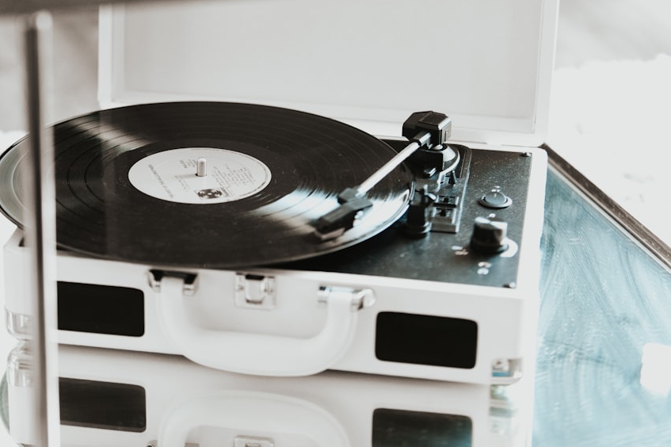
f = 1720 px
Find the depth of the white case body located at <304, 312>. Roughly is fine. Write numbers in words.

forty-four inches

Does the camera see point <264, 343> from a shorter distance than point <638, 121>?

yes

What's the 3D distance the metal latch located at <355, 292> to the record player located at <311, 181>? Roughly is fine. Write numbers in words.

six inches

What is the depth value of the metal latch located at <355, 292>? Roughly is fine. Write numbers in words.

forty-four inches

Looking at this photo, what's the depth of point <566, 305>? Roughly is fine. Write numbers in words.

fifty inches

